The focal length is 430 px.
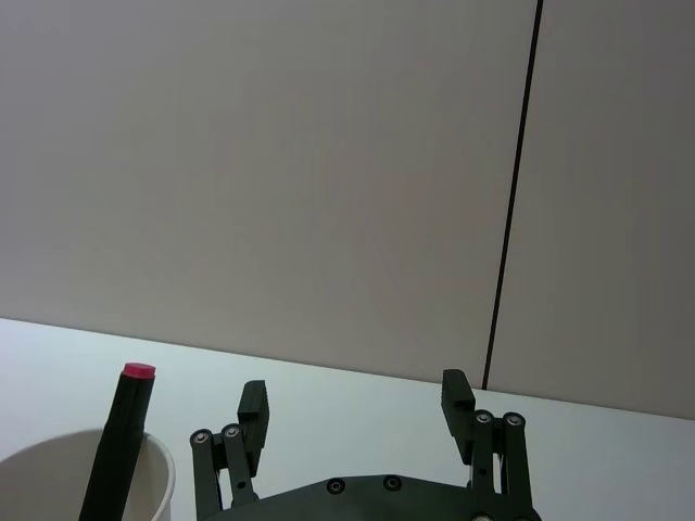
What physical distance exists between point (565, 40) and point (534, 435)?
1.034ft

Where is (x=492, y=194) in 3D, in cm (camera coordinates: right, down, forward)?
(12.4, -5.6, 35.9)

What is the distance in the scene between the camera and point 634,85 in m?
0.31

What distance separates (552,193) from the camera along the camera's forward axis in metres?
0.35

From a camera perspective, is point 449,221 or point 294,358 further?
point 294,358

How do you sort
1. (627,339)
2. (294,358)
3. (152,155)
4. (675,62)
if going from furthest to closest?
1. (294,358)
2. (152,155)
3. (627,339)
4. (675,62)

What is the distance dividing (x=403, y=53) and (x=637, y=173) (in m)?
0.20

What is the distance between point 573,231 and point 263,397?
1.002 feet

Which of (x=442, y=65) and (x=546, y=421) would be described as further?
(x=546, y=421)

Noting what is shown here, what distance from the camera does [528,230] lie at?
361mm

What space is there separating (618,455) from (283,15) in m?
0.45

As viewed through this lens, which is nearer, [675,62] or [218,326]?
[675,62]

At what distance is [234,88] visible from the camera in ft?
1.25

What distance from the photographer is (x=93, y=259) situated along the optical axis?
0.49 meters

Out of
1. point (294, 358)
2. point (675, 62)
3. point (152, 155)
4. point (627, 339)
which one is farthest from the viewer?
point (294, 358)

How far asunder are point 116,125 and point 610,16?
434mm

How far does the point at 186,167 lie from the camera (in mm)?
421

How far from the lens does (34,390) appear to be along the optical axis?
0.42m

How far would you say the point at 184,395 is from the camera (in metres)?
0.42

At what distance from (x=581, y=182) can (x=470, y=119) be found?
101 mm

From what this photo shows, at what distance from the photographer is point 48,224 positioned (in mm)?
488

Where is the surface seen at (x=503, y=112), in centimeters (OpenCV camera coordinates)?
(12.5, -11.7, 33.6)

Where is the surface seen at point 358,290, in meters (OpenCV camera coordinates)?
(0.014, 0.029, 0.421)
